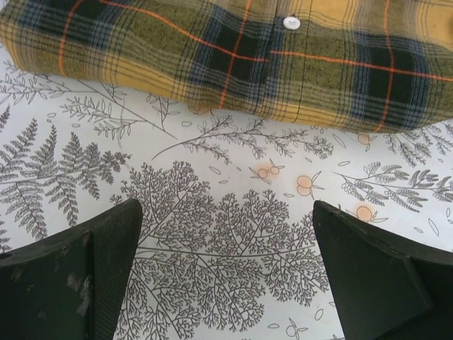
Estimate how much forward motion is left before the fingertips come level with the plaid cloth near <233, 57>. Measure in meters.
The plaid cloth near <233, 57> is 0.10m ahead.
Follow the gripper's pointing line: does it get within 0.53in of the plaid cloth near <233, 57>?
No.
